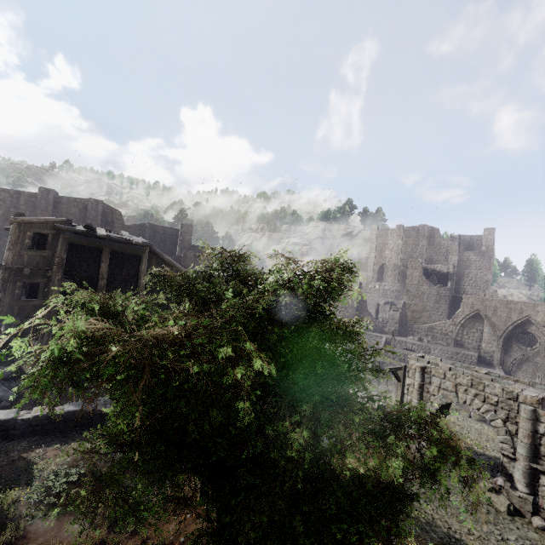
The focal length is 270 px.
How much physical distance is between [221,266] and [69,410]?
11.2 m

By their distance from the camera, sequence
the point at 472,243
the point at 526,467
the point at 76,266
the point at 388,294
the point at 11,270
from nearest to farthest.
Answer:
the point at 526,467 < the point at 11,270 < the point at 76,266 < the point at 388,294 < the point at 472,243

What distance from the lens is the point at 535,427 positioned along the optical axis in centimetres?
1160

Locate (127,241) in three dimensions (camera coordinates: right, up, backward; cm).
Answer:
(-942, 202, -1769)

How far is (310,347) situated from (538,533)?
1315 centimetres

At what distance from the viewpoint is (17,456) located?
33.4ft

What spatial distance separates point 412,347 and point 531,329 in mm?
10802

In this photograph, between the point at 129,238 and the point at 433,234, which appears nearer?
the point at 129,238

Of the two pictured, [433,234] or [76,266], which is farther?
[433,234]

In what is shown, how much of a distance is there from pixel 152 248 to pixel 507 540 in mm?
23501

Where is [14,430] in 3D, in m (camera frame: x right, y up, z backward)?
(-10.43, -6.37, -10.99)

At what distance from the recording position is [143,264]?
18.4m

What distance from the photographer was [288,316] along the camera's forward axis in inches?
195

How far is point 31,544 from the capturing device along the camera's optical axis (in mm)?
7109

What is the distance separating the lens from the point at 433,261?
50.4 meters

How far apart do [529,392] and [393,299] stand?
39.7 metres

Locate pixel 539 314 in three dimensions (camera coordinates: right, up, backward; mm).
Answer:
(25656, -4051, -26188)

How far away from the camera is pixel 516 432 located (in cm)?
1203

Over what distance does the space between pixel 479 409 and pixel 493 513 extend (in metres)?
3.91

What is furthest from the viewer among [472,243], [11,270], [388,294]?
[472,243]

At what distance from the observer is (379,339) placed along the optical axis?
31922 millimetres

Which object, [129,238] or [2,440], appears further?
[129,238]

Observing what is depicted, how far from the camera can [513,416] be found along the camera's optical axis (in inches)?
480
